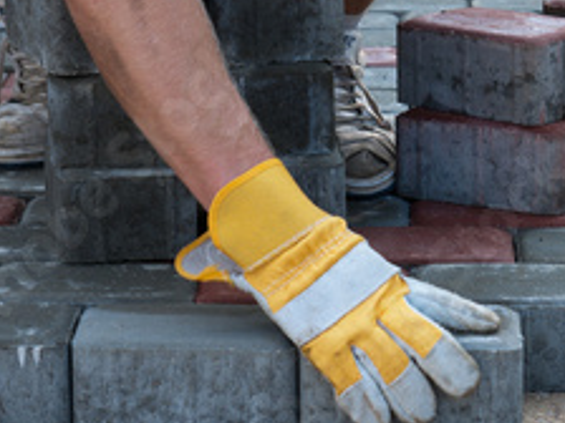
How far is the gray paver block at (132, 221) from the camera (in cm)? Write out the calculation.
Opposite edges: (48, 215), (199, 215)
Actual size ≈ 24.0 cm
Apparent size = 199 − 48 = 151 px
Focal length ≈ 1730 px
Distance = focal length × actual size / apparent size = 1730 × 24.0 / 151 = 275.0 cm
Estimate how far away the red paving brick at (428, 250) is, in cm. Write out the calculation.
Opposite edges: (372, 247), (512, 240)
Actual size ≈ 23.0 cm
Apparent size = √((512 − 372)² + (247 − 240)²) = 140 px
Distance = focal length × actual size / apparent size = 1730 × 23.0 / 140 = 284.2 cm
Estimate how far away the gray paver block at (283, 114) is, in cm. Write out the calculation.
Opposite edges: (231, 74), (332, 74)
Actual size ≈ 16.3 cm
Apparent size = 332 − 231 = 101 px
Distance = focal length × actual size / apparent size = 1730 × 16.3 / 101 = 279.2 cm
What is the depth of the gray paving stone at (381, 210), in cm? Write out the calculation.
Opposite edges: (346, 214), (409, 209)
Actual size ≈ 11.0 cm
Apparent size = √((409 − 346)² + (214 − 209)²) = 63 px
Distance = focal length × actual size / apparent size = 1730 × 11.0 / 63 = 302.1 cm
